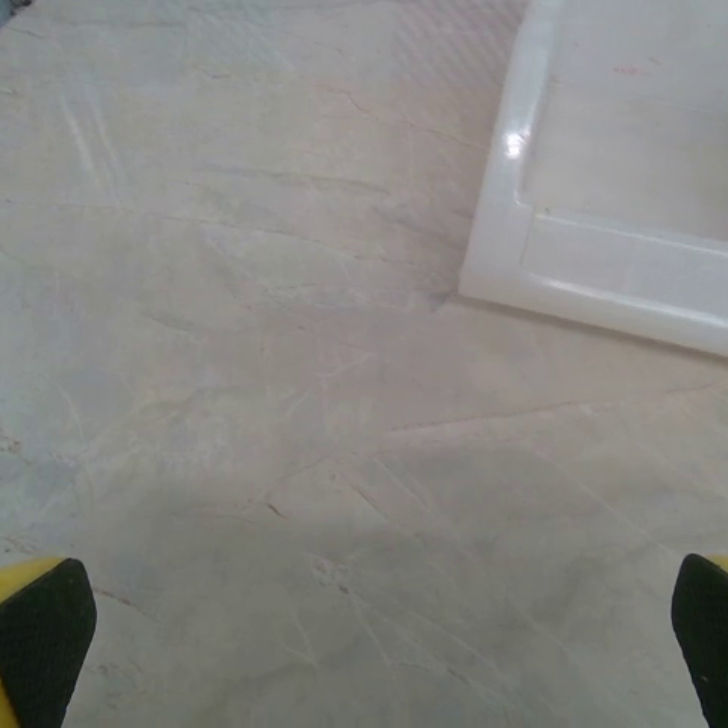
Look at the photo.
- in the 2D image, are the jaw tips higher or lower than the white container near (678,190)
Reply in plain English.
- In the 2D image, the jaw tips appear lower than the white container near (678,190).
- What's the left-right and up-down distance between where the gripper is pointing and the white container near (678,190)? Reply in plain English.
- Needs 121 mm to the right and 32 mm up to point at the white container.
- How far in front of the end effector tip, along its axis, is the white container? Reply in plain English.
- 177 mm forward.
